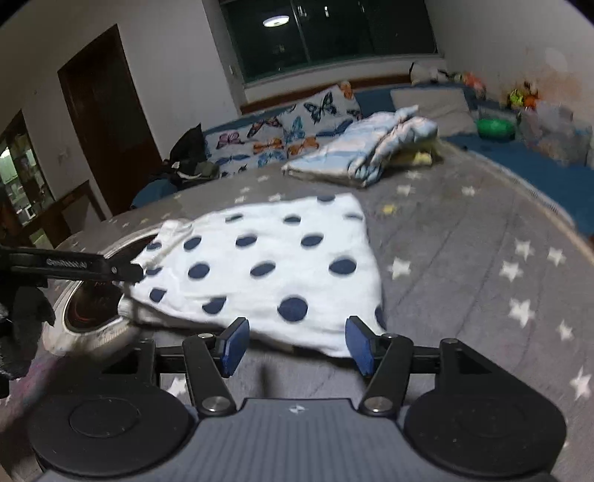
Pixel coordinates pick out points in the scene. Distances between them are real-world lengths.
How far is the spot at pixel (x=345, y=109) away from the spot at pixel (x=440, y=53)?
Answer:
5.2 ft
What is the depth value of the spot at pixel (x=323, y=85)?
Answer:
6.9 ft
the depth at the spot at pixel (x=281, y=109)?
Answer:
5.8 ft
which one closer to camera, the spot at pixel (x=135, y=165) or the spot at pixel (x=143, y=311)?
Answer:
The spot at pixel (x=143, y=311)
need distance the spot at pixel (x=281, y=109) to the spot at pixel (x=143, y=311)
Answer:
6.2 ft
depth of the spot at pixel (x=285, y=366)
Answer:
0.6 ft
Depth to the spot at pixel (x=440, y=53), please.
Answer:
6.4 ft
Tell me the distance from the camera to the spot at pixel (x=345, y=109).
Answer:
5.5 ft
